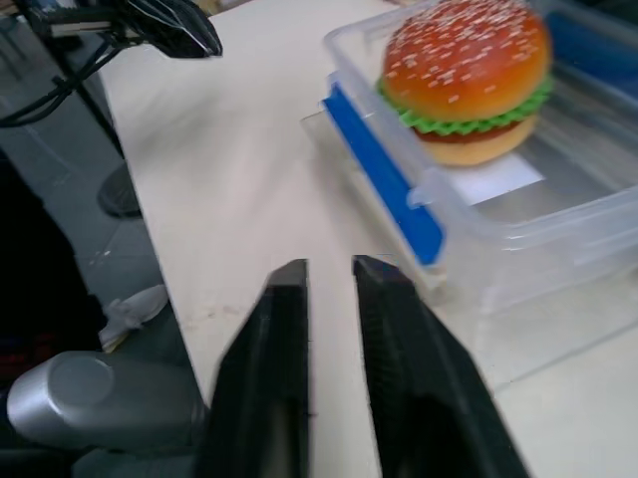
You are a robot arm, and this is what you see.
Say whether the spot at pixel 544,45 is located less than 0.3 m from the camera that shot this.
[1] Yes [2] No
Answer: 1
Need depth of the spot at pixel 228,89 from the camera.
[1] 0.27 m [2] 0.44 m
Answer: 2
Please estimate how far the spot at pixel 198,420 lies from the spot at pixel 228,89.
[1] 0.08 m [2] 0.37 m [3] 0.04 m [4] 0.17 m
Answer: 2
